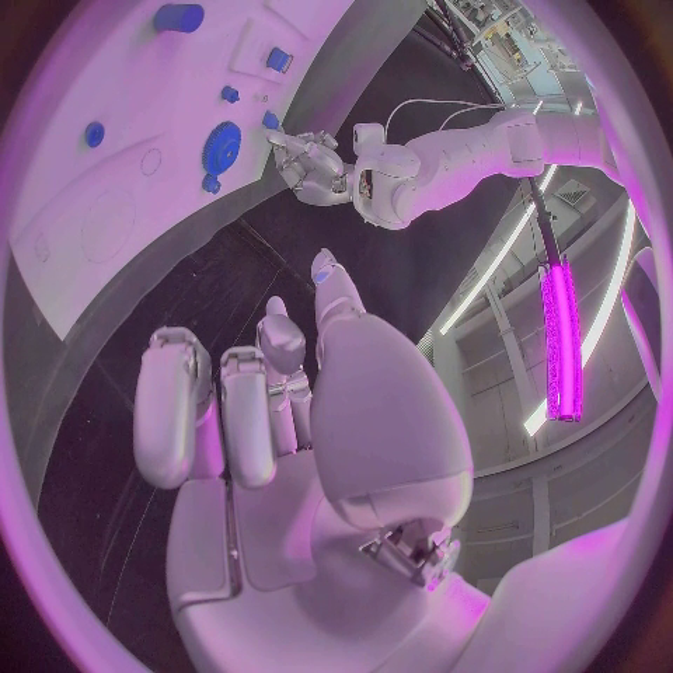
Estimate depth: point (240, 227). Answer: around 35.4 inches
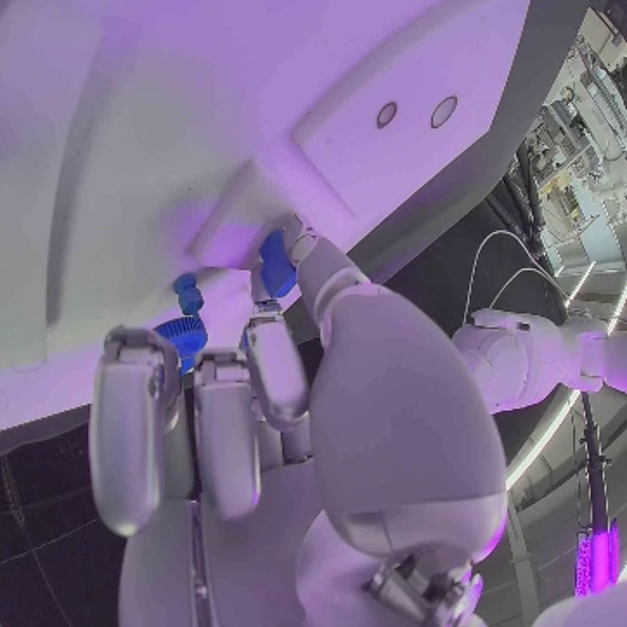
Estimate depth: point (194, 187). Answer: around 3.2 inches
